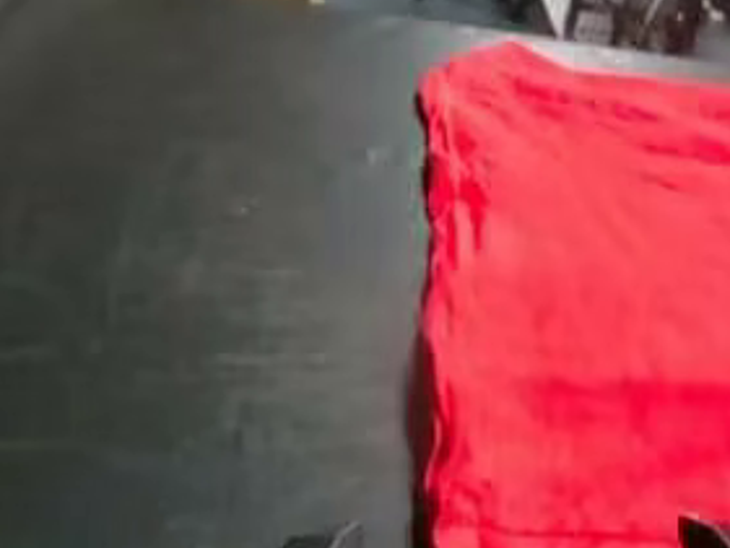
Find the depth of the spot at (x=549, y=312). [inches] 13.3 in
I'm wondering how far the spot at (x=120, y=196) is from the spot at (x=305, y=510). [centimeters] 19.3 cm
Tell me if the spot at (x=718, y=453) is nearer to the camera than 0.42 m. yes
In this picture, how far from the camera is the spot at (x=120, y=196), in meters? 0.391 m
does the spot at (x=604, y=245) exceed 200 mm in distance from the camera yes
